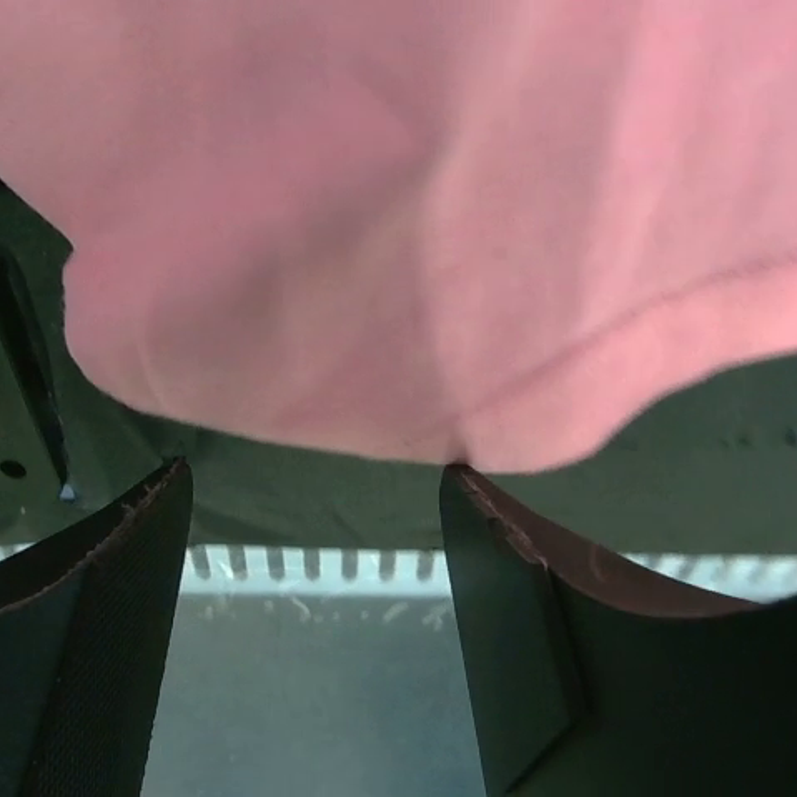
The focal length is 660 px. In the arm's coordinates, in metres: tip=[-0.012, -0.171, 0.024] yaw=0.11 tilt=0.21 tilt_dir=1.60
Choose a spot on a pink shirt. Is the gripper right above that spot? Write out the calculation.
Pink shirt: at (371, 227)
Spot straight below the gripper: (319, 449)
Gap right in the picture ≈ 0.010 m
Gap up in the picture ≈ 0.057 m
Picture right, in the arm's axes = (cos(yaw), sin(yaw)) = (cos(0.11), sin(0.11)) = (0.994, 0.110)
Picture up, in the arm's axes = (-sin(yaw), cos(yaw)) = (-0.110, 0.994)
Move = gap right · picture right + gap up · picture up = 0.010 · (0.994, 0.110) + 0.057 · (-0.110, 0.994) = (0.004, 0.058) m
Goal = tip + move = (-0.012, -0.171) + (0.004, 0.058) = (-0.008, -0.113) m
Distance to move = √(0.004² + 0.058²) = 0.058 m
Lined up (within 0.02 m)? 0.058 ≥ 0.02, so no
